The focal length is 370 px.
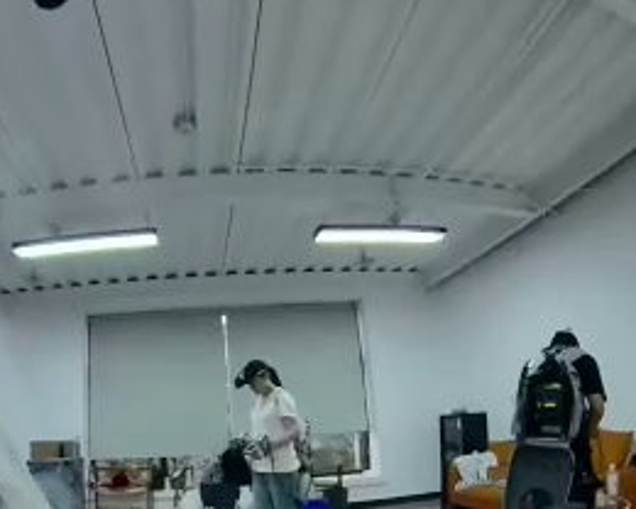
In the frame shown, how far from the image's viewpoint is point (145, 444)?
151.60 inches

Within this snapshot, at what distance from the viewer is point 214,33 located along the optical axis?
194.5 centimetres

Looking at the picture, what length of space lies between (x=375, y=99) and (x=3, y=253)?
3.73 meters

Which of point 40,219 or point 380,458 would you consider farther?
point 380,458

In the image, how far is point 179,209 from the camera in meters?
3.32

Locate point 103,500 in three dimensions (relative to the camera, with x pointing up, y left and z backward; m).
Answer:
(-2.906, 2.433, -3.238)

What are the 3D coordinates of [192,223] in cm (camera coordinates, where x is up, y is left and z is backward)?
(33.7, 118.9, -357.4)

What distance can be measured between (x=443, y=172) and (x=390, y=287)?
2.36 meters

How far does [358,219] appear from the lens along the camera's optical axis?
4131 mm

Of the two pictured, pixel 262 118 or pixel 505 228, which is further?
pixel 505 228

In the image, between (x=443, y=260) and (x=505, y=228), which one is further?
(x=443, y=260)

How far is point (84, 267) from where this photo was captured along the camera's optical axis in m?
3.83

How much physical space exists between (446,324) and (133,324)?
14.252ft

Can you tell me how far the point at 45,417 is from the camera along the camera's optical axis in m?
3.42

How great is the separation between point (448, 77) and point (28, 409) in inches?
213.03

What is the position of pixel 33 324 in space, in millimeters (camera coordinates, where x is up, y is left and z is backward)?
(-717, 3659, -3843)

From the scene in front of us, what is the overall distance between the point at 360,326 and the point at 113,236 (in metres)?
3.63

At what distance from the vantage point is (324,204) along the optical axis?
3755 mm

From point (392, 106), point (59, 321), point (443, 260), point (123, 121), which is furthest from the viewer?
point (443, 260)

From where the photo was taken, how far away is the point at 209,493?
346.6 centimetres

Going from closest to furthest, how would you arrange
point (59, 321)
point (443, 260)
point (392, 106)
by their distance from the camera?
point (392, 106) < point (59, 321) < point (443, 260)

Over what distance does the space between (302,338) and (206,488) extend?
2.37m

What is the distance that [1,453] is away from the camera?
0.15 m
